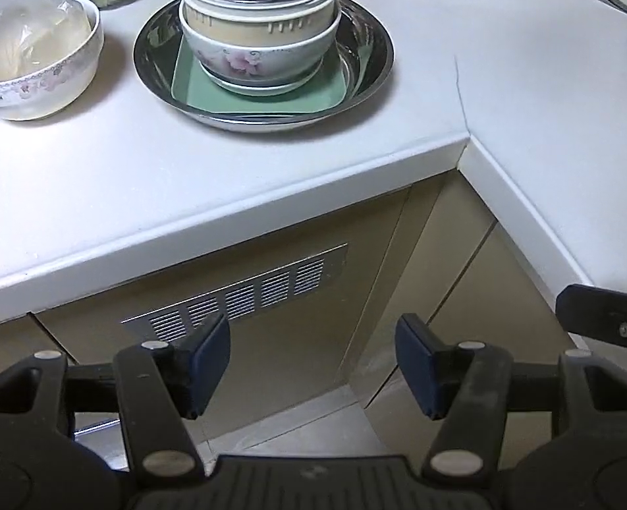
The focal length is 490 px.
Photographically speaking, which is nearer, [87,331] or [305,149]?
[305,149]

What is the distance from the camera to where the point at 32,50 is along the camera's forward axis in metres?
0.30

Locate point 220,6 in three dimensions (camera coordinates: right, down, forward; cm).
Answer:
(-6.0, -15.8, 28.6)

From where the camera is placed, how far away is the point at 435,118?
39.0cm

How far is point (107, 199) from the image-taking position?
0.32 m

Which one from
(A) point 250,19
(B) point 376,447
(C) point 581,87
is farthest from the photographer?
(B) point 376,447

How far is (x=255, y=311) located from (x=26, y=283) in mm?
265

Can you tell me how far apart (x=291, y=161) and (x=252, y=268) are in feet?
0.41

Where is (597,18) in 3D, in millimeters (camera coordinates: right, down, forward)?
(397, -318, 545)

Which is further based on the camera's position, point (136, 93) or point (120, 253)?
point (136, 93)

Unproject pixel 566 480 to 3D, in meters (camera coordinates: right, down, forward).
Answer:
(0.034, 0.031, 0.056)

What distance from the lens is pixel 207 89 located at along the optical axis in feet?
1.24

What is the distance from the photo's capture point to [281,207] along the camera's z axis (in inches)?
13.61

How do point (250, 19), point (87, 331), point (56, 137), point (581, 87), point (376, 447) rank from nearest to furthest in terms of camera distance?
point (250, 19) < point (56, 137) < point (87, 331) < point (581, 87) < point (376, 447)

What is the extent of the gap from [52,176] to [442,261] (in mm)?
390

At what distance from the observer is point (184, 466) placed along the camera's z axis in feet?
0.21

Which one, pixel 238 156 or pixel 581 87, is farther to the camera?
pixel 581 87

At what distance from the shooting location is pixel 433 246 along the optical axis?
1.733ft

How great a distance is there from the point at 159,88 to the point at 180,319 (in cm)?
21.7

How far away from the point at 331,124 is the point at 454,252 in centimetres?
20.3

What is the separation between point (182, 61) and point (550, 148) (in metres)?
0.33

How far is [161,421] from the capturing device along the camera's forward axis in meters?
0.07

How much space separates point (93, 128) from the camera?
35.4cm
